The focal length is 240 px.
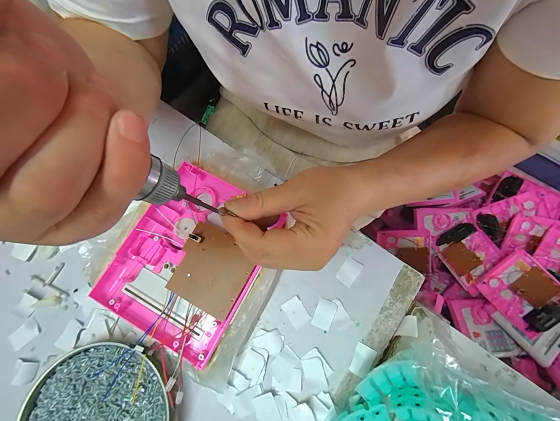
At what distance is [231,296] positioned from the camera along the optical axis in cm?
23.7

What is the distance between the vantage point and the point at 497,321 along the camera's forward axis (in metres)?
0.588

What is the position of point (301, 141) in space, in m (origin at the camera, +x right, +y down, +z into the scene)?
(0.033, -0.103, 0.367)

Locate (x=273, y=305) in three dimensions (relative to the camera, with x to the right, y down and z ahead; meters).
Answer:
(-0.007, 0.105, 0.271)

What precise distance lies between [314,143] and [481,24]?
0.727ft

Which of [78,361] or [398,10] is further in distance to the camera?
[78,361]

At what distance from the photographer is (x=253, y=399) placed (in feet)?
0.796

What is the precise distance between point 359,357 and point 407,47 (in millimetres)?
281

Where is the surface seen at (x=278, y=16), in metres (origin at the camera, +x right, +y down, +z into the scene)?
(-0.001, -0.140, 0.177)

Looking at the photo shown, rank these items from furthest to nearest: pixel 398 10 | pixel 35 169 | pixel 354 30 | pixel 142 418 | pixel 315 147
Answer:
pixel 315 147
pixel 142 418
pixel 354 30
pixel 398 10
pixel 35 169

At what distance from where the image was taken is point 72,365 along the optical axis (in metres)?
0.239

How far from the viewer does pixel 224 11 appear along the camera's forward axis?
0.195 m

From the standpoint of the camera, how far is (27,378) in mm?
253

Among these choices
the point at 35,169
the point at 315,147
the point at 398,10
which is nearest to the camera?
the point at 35,169

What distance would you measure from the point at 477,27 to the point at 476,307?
685 millimetres

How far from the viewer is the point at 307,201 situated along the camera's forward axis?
18.1 centimetres

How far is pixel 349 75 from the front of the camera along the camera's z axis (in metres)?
0.202

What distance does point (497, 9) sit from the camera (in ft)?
0.488

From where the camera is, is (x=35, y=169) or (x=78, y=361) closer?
(x=35, y=169)

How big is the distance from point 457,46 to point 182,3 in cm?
21.5

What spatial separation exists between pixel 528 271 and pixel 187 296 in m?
0.752

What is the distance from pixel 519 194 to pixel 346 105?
72.1 centimetres
